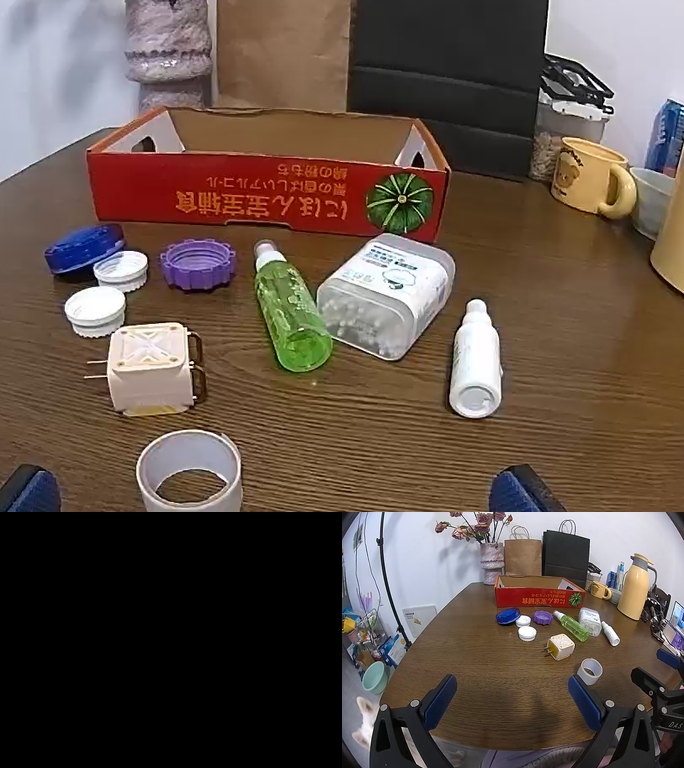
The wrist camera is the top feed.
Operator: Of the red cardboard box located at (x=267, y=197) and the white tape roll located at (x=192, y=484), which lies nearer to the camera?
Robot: the white tape roll
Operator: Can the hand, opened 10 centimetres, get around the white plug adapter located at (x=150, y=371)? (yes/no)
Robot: yes
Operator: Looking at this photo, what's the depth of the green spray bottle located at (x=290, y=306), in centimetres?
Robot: approximately 30.3 centimetres
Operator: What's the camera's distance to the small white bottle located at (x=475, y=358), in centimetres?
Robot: approximately 26.9 centimetres
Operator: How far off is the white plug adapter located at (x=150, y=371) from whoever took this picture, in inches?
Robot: approximately 9.8 inches
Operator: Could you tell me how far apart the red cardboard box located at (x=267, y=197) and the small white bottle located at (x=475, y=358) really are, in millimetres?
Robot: approximately 246 millimetres
